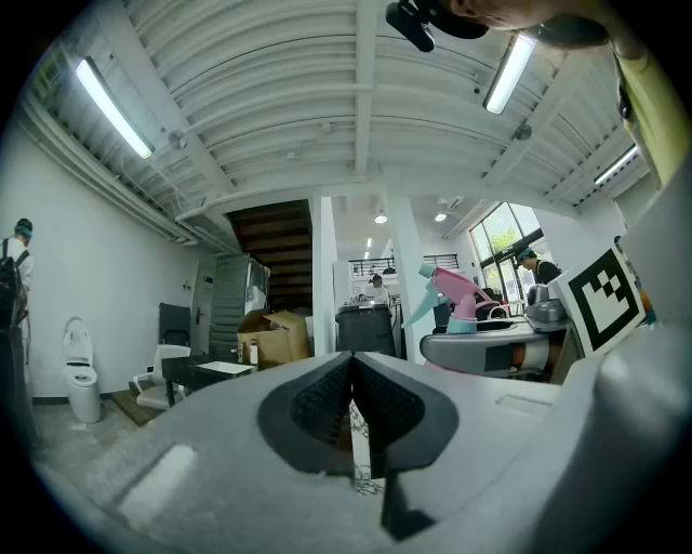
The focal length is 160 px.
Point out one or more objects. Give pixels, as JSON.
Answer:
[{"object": "bottle", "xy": [463, 298]}]

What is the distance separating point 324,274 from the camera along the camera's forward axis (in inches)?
72.57

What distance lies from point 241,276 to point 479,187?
327.1 cm

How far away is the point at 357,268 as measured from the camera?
7.687m

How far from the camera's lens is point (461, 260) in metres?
7.192

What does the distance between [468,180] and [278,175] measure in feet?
8.177

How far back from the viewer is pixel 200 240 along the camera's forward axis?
2529 millimetres

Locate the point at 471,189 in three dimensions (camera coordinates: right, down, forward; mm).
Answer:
(1638, -1122, 1707)

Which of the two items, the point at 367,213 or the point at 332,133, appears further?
the point at 367,213

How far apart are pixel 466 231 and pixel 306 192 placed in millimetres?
8433

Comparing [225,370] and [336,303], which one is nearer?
[225,370]

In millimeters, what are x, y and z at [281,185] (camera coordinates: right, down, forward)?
(-758, -1024, 1662)

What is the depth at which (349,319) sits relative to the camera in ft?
5.206

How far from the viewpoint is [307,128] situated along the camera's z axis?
1.255m

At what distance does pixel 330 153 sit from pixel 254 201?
1.106 metres

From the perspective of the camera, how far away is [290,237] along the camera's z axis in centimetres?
249.8

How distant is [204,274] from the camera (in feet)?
9.586

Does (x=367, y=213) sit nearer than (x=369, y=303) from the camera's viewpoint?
No
